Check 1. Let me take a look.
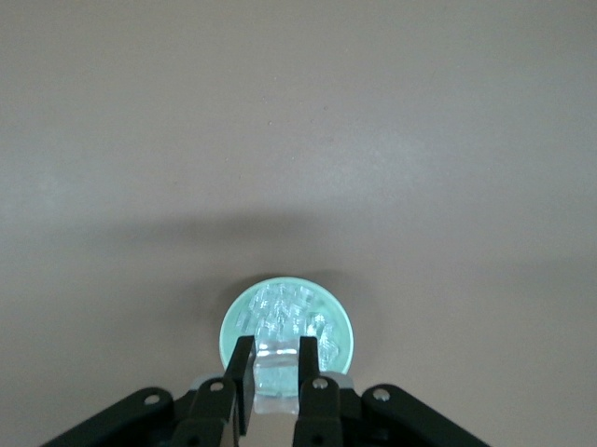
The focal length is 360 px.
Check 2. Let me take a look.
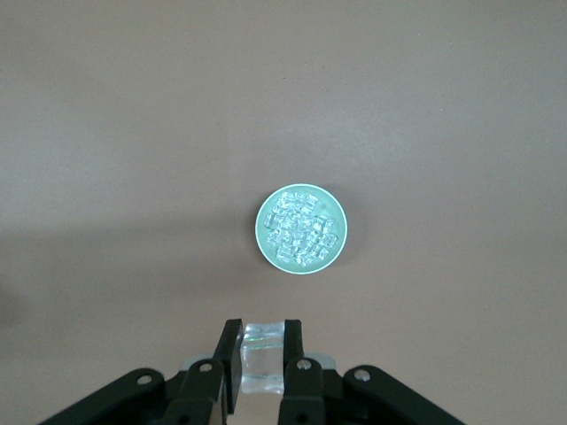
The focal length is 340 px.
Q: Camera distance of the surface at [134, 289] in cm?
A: 57 cm
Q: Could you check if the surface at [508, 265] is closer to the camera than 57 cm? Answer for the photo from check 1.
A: yes
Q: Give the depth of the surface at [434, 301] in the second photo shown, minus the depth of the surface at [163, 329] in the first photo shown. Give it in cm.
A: 15 cm
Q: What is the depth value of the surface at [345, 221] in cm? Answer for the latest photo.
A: 50 cm
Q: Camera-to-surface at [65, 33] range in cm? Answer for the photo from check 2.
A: 53 cm
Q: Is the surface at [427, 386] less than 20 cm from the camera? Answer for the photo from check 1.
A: no
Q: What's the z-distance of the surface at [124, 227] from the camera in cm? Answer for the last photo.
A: 56 cm
